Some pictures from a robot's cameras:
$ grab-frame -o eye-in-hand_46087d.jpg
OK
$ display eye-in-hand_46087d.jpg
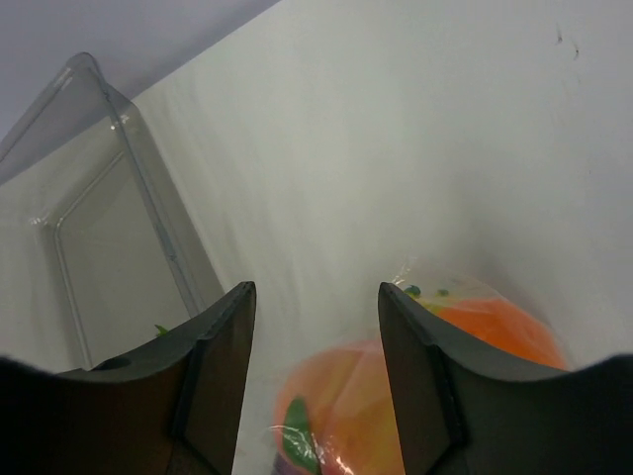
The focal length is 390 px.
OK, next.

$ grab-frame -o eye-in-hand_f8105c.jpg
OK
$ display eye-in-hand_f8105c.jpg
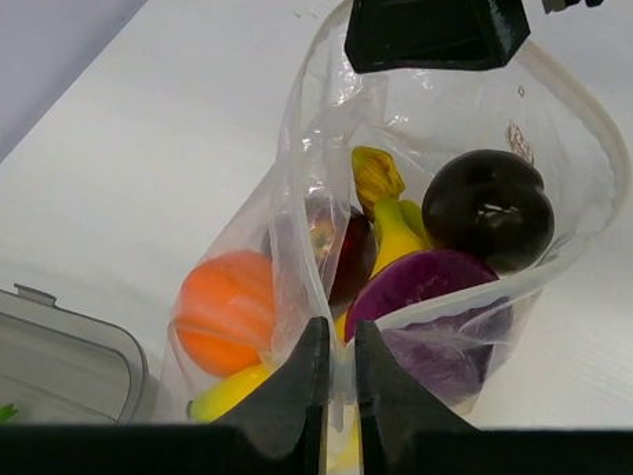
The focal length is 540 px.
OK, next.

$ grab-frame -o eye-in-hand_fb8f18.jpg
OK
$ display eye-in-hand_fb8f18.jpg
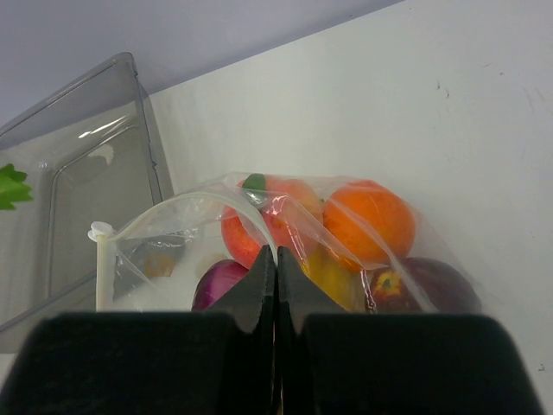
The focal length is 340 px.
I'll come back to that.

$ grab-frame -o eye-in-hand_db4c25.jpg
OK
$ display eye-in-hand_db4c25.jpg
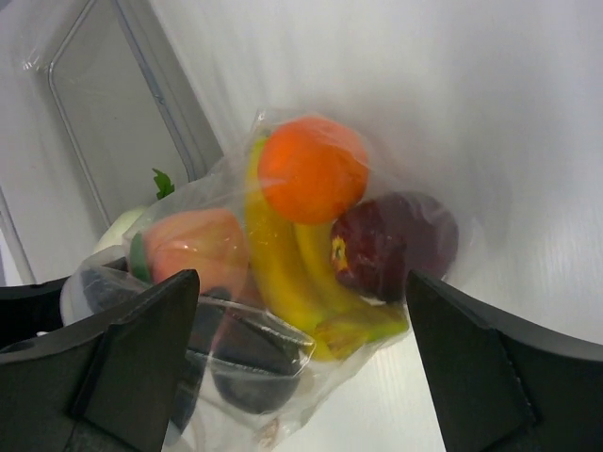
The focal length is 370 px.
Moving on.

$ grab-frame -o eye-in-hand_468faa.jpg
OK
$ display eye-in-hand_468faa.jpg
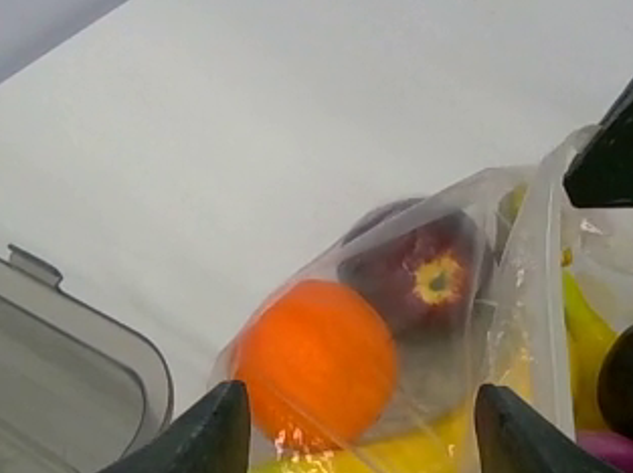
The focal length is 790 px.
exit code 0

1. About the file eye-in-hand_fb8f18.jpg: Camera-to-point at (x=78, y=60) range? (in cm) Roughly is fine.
59
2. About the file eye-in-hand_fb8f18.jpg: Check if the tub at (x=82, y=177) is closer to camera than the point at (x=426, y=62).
No.
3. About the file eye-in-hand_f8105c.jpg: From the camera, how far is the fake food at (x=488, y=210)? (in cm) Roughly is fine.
24
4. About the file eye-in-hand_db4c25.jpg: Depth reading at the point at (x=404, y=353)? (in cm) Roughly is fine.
30
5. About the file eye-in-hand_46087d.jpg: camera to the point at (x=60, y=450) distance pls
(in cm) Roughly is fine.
4
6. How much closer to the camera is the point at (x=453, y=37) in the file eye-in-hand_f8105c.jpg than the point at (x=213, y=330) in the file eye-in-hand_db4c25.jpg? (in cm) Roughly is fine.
3
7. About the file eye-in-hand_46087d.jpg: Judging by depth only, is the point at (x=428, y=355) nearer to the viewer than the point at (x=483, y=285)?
Yes.
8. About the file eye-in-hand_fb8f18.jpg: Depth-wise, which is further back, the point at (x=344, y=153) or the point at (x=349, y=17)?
point at (x=349, y=17)
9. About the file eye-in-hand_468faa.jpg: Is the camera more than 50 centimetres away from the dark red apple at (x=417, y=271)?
No.
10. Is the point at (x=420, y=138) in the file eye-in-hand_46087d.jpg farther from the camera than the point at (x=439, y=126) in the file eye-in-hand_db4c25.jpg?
Yes.
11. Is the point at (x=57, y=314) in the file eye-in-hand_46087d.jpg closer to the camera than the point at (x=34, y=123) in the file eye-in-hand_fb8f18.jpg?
Yes.
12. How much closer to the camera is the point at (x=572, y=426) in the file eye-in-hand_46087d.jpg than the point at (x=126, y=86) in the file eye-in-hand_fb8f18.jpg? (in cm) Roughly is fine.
54
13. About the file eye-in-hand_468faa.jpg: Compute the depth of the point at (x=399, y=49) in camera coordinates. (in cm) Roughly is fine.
57
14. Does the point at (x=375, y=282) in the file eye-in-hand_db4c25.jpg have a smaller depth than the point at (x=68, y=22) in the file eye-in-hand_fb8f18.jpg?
Yes.
